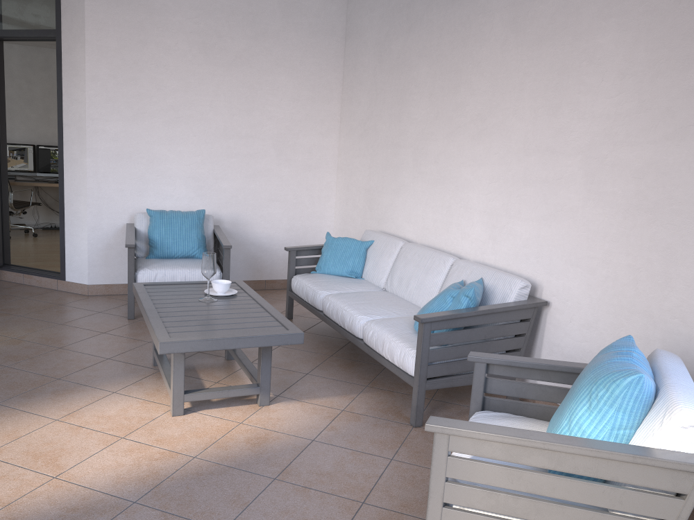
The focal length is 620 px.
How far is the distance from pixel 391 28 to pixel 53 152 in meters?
6.39

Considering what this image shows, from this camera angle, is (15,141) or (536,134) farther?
(15,141)

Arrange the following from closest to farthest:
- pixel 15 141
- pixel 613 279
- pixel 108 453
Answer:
pixel 108 453
pixel 613 279
pixel 15 141

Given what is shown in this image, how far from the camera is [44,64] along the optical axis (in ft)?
30.0

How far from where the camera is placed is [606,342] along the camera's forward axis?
3.06 m

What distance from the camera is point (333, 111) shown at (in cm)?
599

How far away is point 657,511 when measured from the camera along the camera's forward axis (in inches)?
65.4

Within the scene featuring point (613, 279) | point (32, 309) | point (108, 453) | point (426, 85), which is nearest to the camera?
point (108, 453)

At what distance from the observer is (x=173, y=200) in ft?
18.2

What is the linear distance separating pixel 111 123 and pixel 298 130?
1.67m

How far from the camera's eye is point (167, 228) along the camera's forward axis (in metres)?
5.12

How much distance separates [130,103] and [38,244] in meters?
3.92

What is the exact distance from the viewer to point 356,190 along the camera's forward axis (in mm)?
5717

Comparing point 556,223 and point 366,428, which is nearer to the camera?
point 366,428

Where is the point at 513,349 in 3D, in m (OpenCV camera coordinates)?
(0.91, 0.49, 3.37)

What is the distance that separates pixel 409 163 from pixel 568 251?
1828 mm

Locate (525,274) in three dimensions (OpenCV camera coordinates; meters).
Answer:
(1.05, 0.08, 3.60)

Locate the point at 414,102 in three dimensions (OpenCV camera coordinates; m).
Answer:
(0.52, -1.21, 4.73)

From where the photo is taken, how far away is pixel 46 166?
928cm

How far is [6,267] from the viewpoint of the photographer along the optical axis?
225 inches

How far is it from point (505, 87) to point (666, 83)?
114 centimetres

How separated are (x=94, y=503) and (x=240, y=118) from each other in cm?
397

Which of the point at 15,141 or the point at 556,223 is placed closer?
the point at 556,223
